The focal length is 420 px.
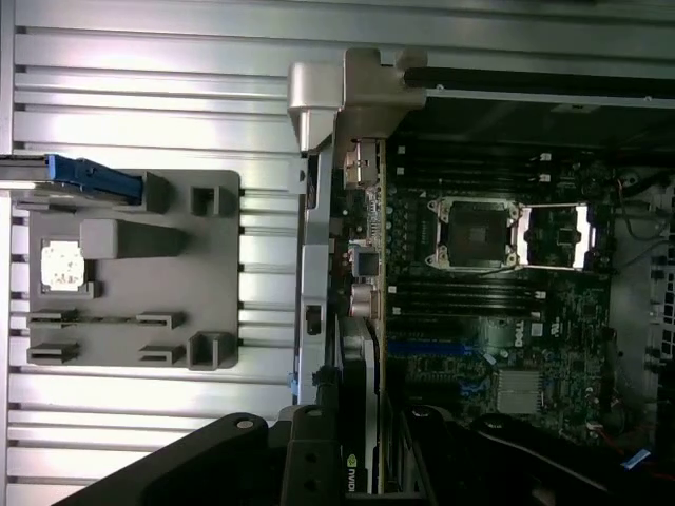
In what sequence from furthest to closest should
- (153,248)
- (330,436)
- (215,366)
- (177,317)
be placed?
(177,317), (215,366), (153,248), (330,436)

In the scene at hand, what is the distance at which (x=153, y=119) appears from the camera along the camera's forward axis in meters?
0.437

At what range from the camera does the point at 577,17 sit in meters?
0.442

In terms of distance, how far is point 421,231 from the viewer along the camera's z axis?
1.381ft

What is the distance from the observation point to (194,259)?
0.435m

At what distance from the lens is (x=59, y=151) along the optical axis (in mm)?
438

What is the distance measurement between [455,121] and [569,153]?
0.499ft

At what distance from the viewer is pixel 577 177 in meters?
0.420

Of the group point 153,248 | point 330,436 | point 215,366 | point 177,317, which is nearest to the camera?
point 330,436

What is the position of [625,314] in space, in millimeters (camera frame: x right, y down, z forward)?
(310, 61, 440)

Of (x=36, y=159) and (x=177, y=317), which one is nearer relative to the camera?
(x=36, y=159)

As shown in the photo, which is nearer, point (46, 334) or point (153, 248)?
point (153, 248)

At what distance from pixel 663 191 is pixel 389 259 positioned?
0.997ft

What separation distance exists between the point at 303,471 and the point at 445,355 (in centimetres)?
37.0

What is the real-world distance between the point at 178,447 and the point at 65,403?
45.8 centimetres

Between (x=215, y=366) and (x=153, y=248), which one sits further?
(x=215, y=366)

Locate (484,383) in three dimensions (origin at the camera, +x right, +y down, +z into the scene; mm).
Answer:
(153, 129, 425)

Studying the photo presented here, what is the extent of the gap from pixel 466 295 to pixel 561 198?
139 millimetres

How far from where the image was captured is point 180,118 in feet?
1.432

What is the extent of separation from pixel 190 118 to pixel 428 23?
0.893ft

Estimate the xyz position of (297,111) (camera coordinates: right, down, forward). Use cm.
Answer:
(-2.6, -9.8, 27.6)

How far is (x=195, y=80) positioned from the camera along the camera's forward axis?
0.435 metres

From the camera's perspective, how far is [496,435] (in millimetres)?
97
